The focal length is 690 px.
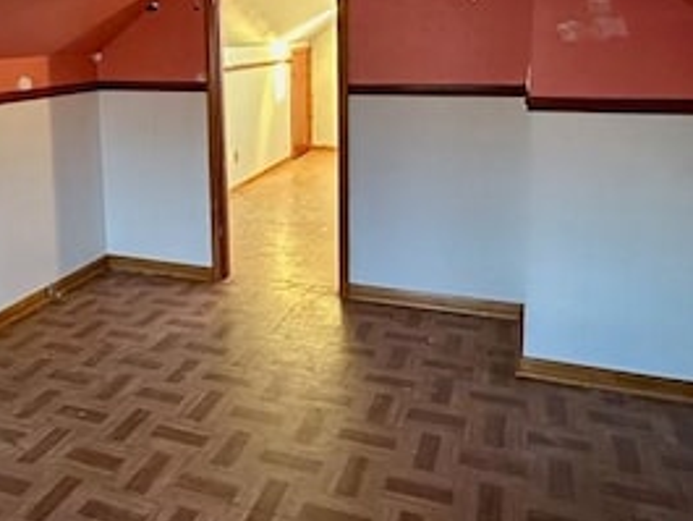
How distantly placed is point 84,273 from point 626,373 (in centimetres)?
286

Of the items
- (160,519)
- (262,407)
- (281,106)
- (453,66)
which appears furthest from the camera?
(281,106)

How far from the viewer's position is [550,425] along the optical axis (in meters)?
2.87

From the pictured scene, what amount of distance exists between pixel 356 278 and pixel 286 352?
30.2 inches

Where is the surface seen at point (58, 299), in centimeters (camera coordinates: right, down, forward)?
(-161, 19, 380)

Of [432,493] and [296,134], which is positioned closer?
[432,493]

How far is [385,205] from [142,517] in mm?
2036

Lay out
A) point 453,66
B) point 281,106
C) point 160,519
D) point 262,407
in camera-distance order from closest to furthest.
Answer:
point 160,519, point 262,407, point 453,66, point 281,106

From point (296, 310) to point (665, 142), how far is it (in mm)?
1939

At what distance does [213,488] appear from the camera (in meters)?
2.39

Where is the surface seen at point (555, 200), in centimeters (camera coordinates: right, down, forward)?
(85, -29, 302)

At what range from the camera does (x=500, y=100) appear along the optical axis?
3450 mm

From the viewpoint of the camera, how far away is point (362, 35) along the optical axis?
3.49 m

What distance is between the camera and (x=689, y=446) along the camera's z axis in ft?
9.12

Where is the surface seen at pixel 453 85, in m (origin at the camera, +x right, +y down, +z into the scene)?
(0.53, -0.91, 3.47)

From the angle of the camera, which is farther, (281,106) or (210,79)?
(281,106)

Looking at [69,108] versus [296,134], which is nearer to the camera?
[69,108]

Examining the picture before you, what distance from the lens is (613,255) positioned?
3022mm

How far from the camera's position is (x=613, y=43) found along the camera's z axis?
9.03 ft

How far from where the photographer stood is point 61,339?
11.0ft

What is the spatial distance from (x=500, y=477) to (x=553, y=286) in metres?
0.92

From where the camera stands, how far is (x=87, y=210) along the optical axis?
403cm

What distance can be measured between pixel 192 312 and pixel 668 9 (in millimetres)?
2613
